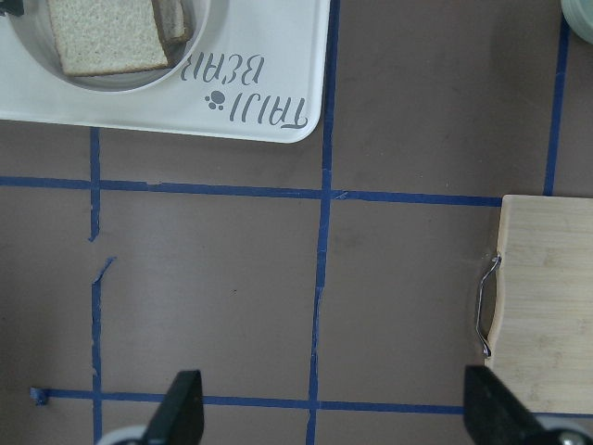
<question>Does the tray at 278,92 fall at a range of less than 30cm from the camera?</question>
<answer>Nope</answer>
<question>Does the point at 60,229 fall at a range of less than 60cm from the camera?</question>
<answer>Yep</answer>
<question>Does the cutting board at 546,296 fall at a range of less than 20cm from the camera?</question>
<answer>Nope</answer>
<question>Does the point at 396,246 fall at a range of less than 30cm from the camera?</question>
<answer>Nope</answer>
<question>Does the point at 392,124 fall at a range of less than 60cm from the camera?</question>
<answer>Yep</answer>
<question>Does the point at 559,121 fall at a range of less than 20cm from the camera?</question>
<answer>Nope</answer>
